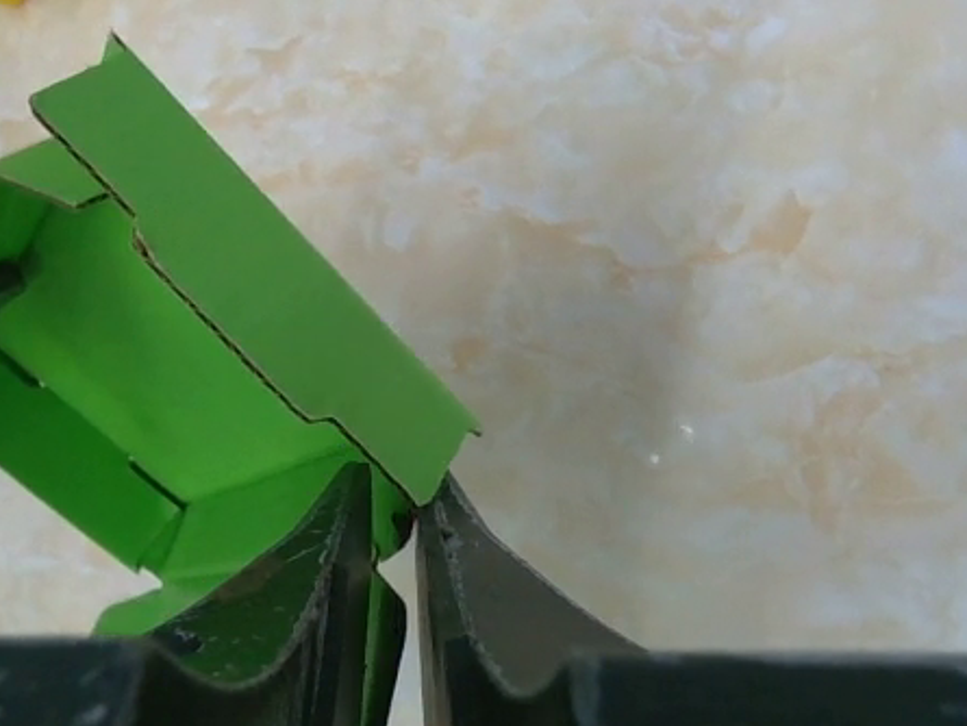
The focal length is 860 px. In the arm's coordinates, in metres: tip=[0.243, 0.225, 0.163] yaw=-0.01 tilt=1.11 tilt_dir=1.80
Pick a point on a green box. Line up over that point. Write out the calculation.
Green box: at (181, 377)
Where the gripper would land: (591, 501)
Gap right in the image ~ -0.065 m
Gap up in the image ~ 0.026 m
Image right, in the arm's axes = (cos(yaw), sin(yaw)) = (cos(-0.01), sin(-0.01)) = (1.000, -0.010)
Image up, in the arm's axes = (-sin(yaw), cos(yaw)) = (0.010, 1.000)
Move = gap right * image right + gap up * image up = -0.065 * (1.000, -0.010) + 0.026 * (0.010, 1.000) = (-0.065, 0.027) m
Target = tip + move = (0.243, 0.225) + (-0.065, 0.027) = (0.178, 0.252) m
Distance to move = sqrt((-0.065)**2 + 0.027**2) = 0.070 m
Lined up before the move (within 0.02 m)? 0.070 >= 0.02, so no
